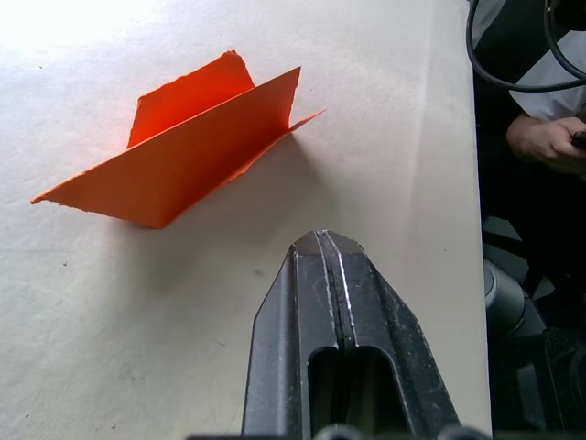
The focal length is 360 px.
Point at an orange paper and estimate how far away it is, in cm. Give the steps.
Position in the image: (204, 126)
Opposite edges: (83, 209), (279, 76)
Span in pixels = √((279 - 83)² + (209 - 76)²) = 237 px
Real span ≈ 9.5 cm
Distance from the camera = focal length × real span / span in pixels = 360 × 9.5 / 237 = 14.4 cm
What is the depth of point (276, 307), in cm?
6.8
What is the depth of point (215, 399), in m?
0.126
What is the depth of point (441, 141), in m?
0.279
